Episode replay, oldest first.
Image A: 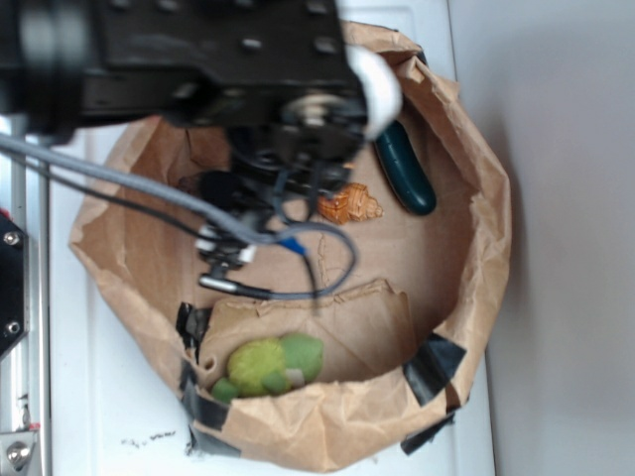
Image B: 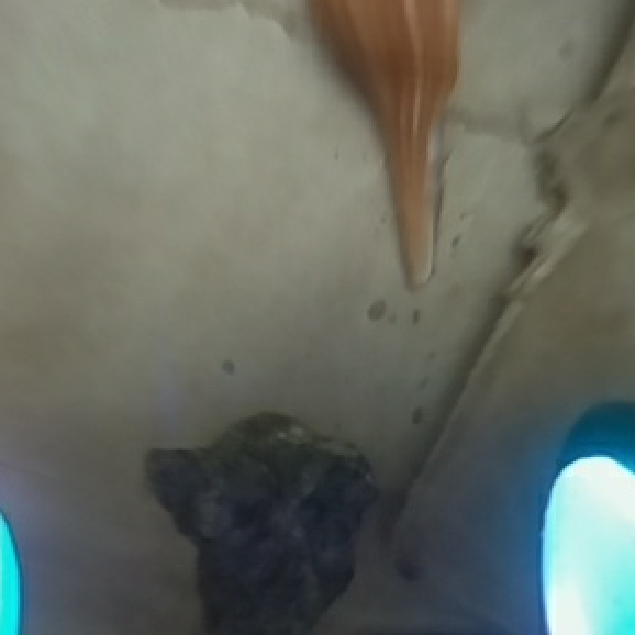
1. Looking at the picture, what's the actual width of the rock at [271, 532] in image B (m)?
around 0.028 meters
